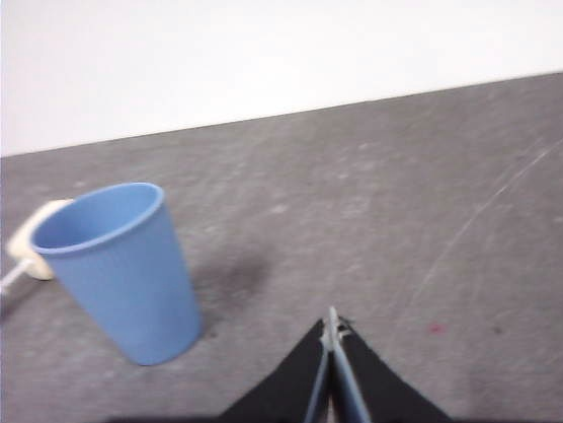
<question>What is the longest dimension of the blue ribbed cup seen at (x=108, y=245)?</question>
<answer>4.8 inches</answer>
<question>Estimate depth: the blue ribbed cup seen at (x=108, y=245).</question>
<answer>10.2 inches</answer>
